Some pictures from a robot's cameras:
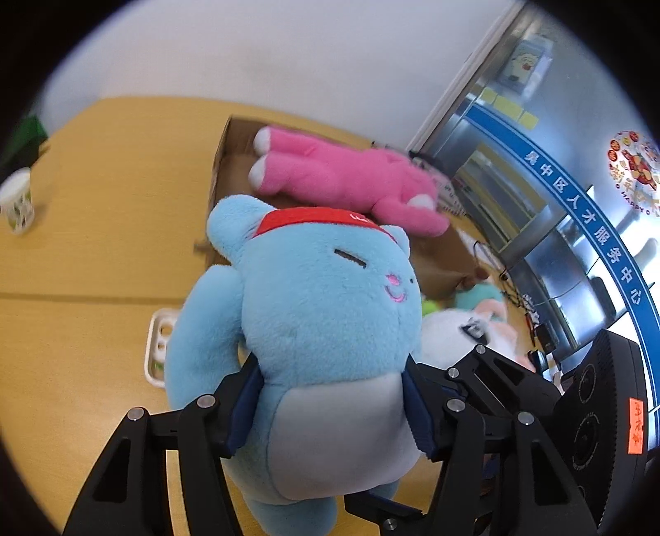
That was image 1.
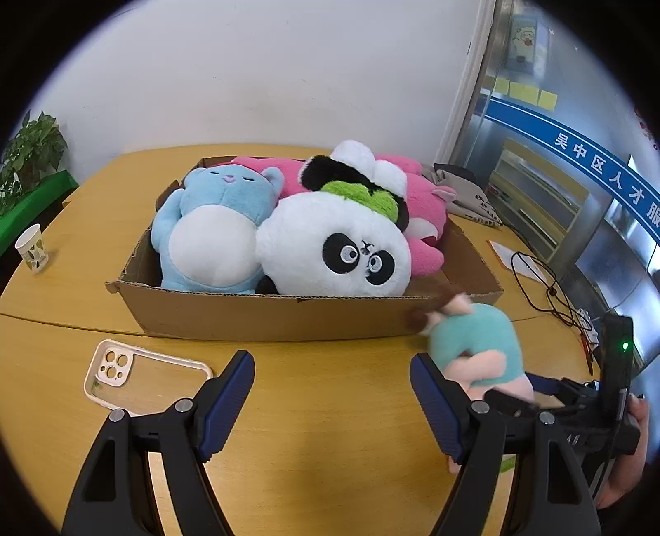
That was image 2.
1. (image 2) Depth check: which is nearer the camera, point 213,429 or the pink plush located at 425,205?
Point 213,429
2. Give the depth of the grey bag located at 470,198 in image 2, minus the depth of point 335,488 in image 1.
57.9 cm
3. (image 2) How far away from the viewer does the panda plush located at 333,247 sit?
Approximately 20.8 cm
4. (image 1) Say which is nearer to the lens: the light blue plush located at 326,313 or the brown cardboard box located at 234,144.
The light blue plush
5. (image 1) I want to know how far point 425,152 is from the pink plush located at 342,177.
Approximately 89.7 cm
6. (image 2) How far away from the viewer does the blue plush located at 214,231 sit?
Approximately 21.4 cm
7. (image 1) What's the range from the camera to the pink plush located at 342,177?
Approximately 38.1 cm
